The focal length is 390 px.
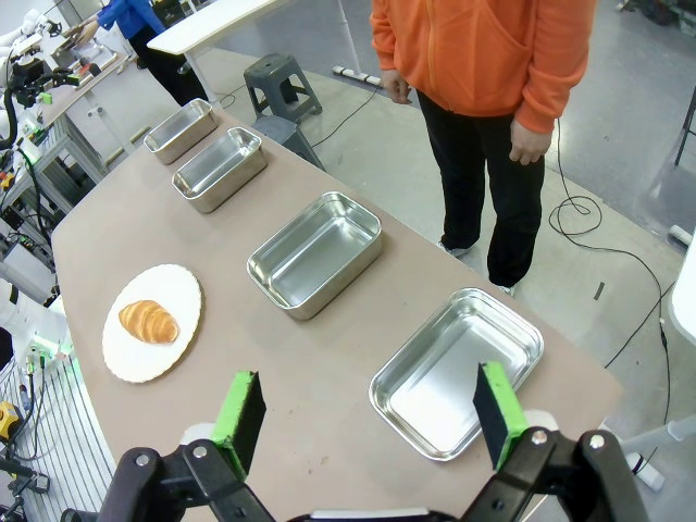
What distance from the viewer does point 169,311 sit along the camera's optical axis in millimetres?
613

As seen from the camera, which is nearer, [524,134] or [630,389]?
[524,134]

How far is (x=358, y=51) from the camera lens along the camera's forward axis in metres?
2.613

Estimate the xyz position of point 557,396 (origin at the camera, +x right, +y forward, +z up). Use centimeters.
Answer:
(24.7, 40.2, -15.0)

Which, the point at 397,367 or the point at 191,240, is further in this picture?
the point at 191,240

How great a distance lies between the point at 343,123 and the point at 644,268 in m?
1.780

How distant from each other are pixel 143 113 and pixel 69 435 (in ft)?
10.127

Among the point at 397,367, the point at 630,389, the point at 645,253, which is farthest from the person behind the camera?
the point at 645,253

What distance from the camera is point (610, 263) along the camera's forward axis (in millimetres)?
1314

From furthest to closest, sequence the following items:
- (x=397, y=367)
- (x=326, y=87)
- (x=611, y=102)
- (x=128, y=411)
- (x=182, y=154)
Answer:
(x=326, y=87) > (x=611, y=102) > (x=182, y=154) > (x=128, y=411) > (x=397, y=367)

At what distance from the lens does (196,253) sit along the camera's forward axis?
2.214 feet

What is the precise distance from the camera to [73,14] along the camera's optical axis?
2.824m

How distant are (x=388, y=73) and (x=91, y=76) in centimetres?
203.7

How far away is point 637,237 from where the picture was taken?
1327 millimetres

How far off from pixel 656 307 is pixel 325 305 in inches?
53.62

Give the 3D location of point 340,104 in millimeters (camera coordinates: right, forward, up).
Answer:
(-47, 2335, 1042)

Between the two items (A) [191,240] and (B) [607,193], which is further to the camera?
(B) [607,193]

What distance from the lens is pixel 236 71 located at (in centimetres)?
301.8

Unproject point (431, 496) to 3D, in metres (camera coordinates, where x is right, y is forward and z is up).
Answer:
(0.093, 0.382, -0.254)

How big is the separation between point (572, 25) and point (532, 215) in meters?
0.646

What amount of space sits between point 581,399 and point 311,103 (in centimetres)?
228.8

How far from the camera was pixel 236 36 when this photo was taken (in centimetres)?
358.5

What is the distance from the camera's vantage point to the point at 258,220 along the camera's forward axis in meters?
0.680
